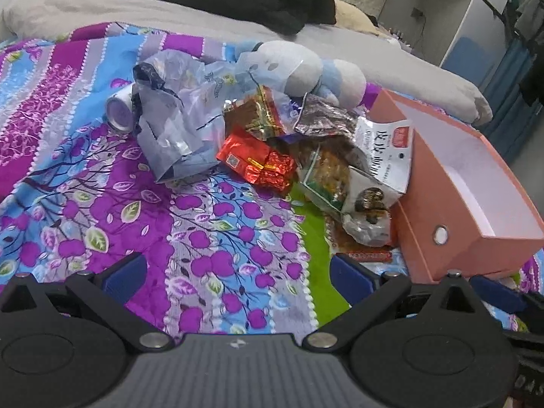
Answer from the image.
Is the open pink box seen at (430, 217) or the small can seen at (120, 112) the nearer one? The open pink box.
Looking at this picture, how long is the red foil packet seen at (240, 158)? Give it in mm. 102 millimetres.
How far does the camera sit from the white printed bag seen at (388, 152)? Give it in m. 0.368 metres.
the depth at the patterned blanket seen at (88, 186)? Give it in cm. 27.8 centimetres.
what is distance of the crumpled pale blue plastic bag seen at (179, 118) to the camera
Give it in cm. 26.0 centimetres.
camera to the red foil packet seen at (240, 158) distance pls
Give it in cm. 36.3 centimetres.
